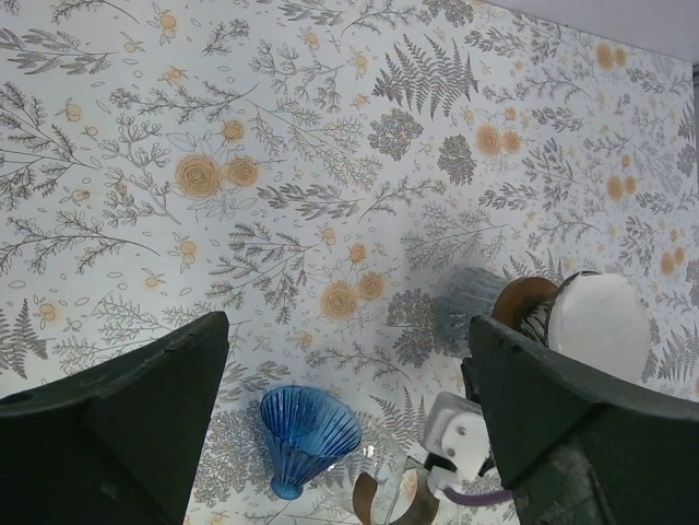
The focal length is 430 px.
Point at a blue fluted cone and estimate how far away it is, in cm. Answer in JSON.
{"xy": [314, 429], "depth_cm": 41.4}
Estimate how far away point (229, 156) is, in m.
0.40
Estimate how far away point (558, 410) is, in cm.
8.4
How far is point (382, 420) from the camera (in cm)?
46.6
